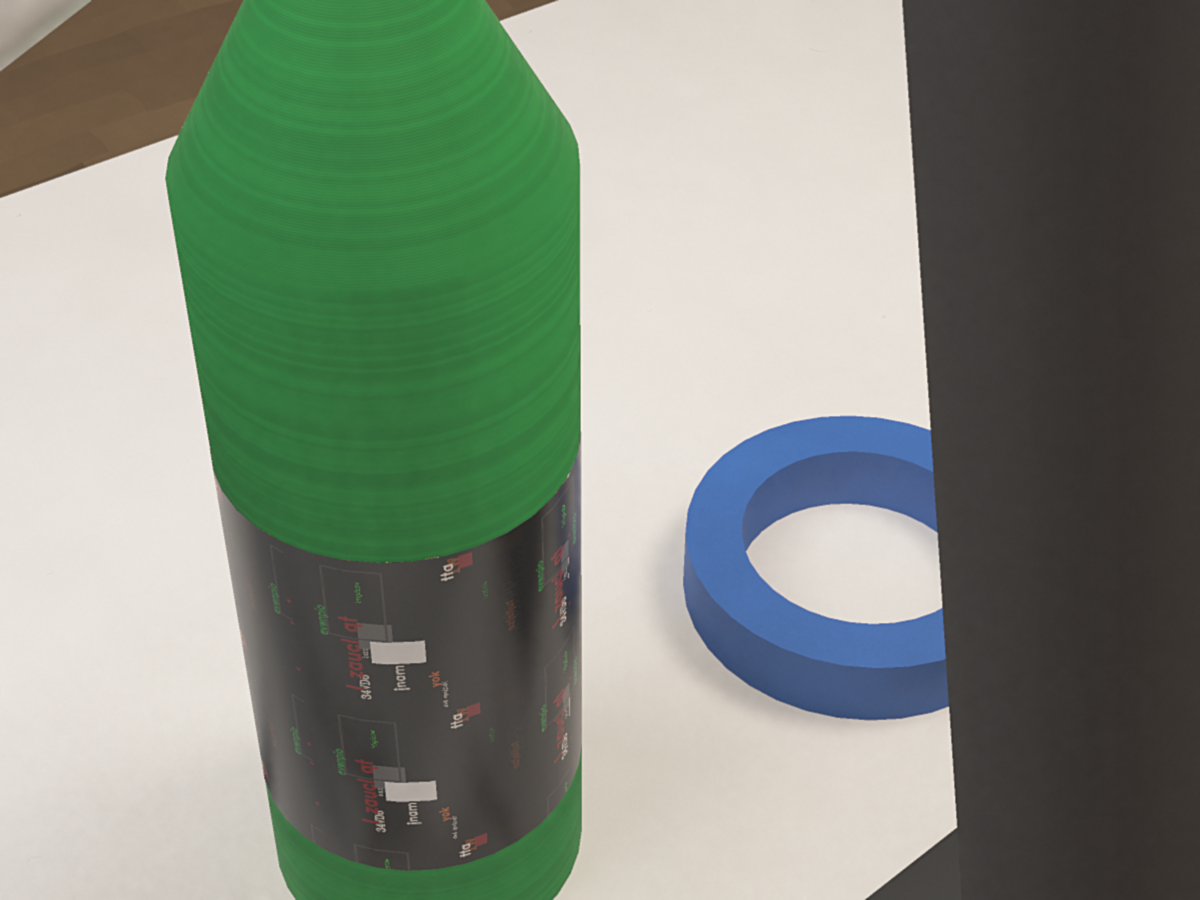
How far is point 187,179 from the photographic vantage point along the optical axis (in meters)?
0.431

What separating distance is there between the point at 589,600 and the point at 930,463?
120 millimetres

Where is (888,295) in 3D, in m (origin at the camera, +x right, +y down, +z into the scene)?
(0.108, -0.058, 0.787)

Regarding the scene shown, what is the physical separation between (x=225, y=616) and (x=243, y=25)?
0.289 m

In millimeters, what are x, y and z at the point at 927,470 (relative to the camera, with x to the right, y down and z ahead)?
(106, 7, 683)

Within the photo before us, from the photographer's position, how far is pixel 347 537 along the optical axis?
0.464 meters

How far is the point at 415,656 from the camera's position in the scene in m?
0.491

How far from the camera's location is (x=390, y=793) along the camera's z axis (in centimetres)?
52.5

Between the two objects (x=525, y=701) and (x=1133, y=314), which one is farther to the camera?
(x=525, y=701)

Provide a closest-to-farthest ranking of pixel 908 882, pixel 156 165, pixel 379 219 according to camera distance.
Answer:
pixel 379 219, pixel 908 882, pixel 156 165

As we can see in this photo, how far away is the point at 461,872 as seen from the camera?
1.808ft

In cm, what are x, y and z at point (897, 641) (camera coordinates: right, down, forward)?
(8.9, 5.7, 62.8)

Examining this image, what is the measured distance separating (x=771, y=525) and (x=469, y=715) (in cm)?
21.1

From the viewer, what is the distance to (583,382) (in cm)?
75.0

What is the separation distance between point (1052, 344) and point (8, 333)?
60.9 cm

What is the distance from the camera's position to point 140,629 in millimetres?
662

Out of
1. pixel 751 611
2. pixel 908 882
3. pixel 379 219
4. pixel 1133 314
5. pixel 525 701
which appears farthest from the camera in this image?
pixel 751 611

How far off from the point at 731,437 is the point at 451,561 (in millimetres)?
270

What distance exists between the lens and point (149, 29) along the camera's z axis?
2.549m

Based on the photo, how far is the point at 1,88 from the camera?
96.61 inches

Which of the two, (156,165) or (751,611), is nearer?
(751,611)

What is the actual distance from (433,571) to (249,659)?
7.7 cm
